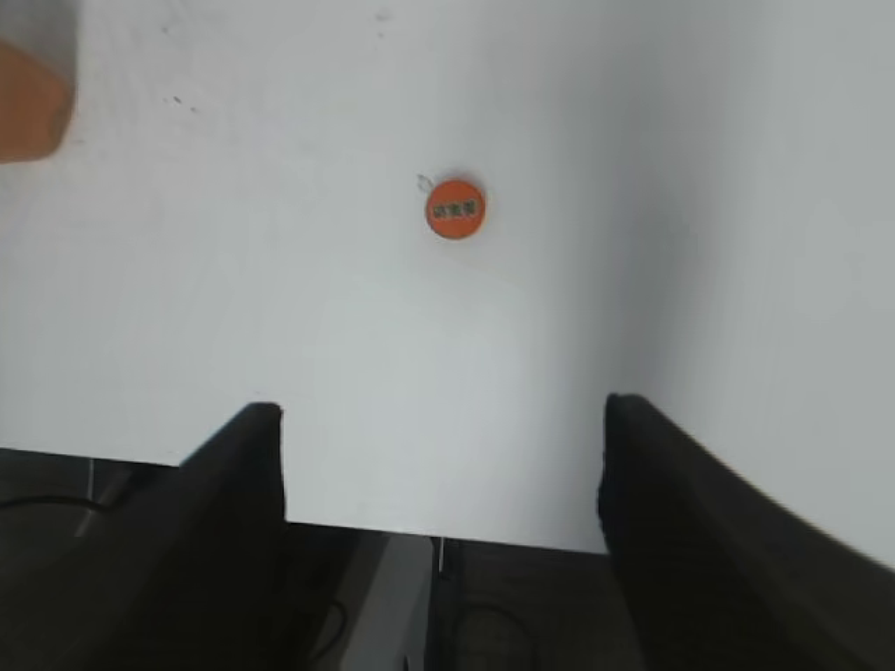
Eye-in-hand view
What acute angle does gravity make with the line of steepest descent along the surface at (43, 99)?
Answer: 3°
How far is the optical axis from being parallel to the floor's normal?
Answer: 10°
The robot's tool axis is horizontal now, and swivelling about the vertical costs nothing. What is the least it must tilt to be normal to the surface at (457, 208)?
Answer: 82°
